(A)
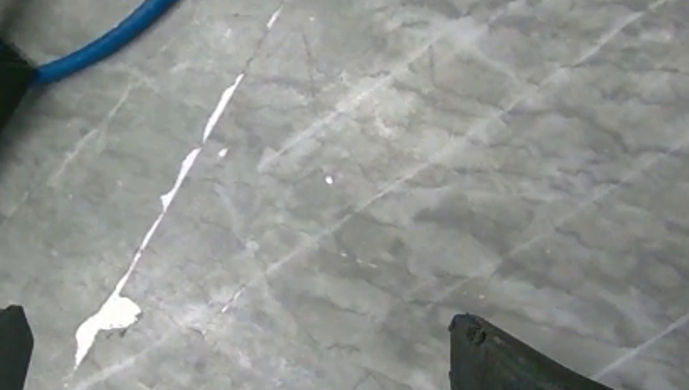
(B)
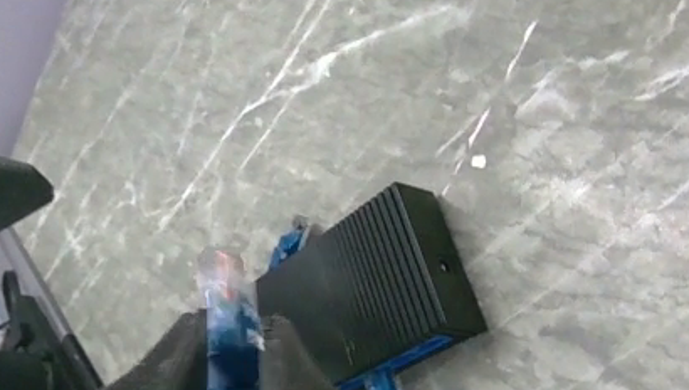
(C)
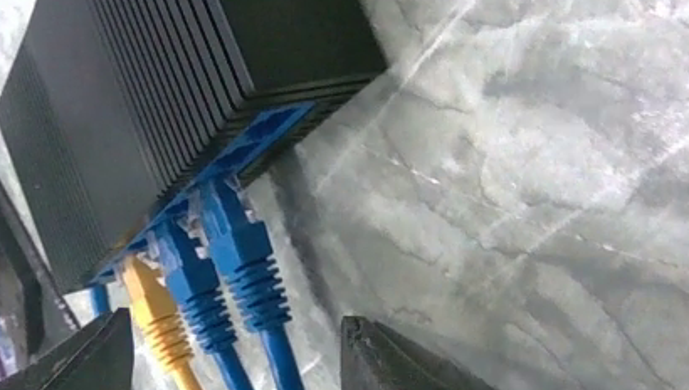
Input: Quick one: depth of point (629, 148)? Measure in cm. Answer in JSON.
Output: {"value_cm": 9.8}
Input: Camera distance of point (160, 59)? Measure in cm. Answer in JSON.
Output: {"value_cm": 13.7}
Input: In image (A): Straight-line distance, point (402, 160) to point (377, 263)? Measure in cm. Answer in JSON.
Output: {"value_cm": 3.1}
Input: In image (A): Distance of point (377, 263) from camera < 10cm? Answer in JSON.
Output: {"value": false}
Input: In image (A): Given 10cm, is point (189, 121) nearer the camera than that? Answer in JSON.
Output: {"value": false}
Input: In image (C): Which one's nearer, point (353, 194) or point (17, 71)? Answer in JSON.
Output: {"value": "point (353, 194)"}
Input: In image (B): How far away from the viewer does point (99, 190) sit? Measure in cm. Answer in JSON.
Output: {"value_cm": 55.5}
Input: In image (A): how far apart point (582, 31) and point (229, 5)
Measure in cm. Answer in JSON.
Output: {"value_cm": 10.6}
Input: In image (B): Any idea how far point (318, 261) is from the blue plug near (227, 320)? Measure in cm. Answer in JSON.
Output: {"value_cm": 18.9}
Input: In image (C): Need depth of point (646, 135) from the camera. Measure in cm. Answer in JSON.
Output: {"value_cm": 9.6}
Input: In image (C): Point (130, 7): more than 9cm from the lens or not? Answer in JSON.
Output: {"value": true}
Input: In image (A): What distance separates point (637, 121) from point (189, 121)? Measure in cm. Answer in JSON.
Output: {"value_cm": 13.3}
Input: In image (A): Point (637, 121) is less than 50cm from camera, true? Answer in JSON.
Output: {"value": true}
